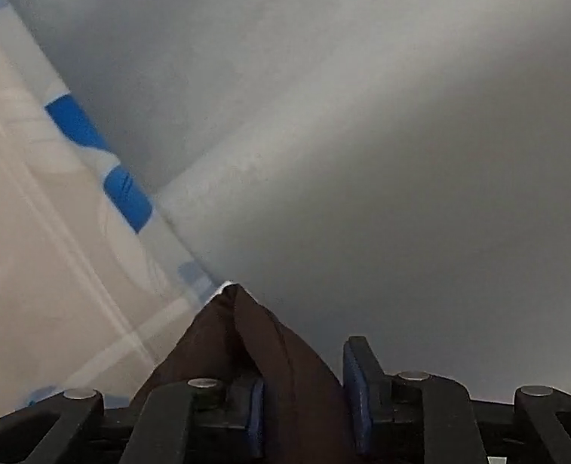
Query: Which is the closer of the two, pixel (248, 169) or pixel (185, 439)? Tell me briefly.
Result: I'd say pixel (185, 439).
Query: Which has more distance from the camera: pixel (484, 355) or pixel (22, 426)? Tell me briefly.
Result: Farther: pixel (484, 355)
Query: camera to pixel (398, 136) distance pls
Tell me briefly.
Result: Approximately 20.6 centimetres.
Query: For my depth test, please say which of pixel (360, 82) and pixel (563, 81) is the farther object. Tell me briefly.
Result: Pixel (360, 82) is the more distant one.
Query: I'm wondering how far pixel (22, 426) is from pixel (398, 136). Tell me briefly.
Result: Approximately 16.5 centimetres.
Query: I'm wondering how far pixel (360, 82) is from pixel (484, 355). Tell me briefly.
Result: My estimate is 13.8 centimetres.
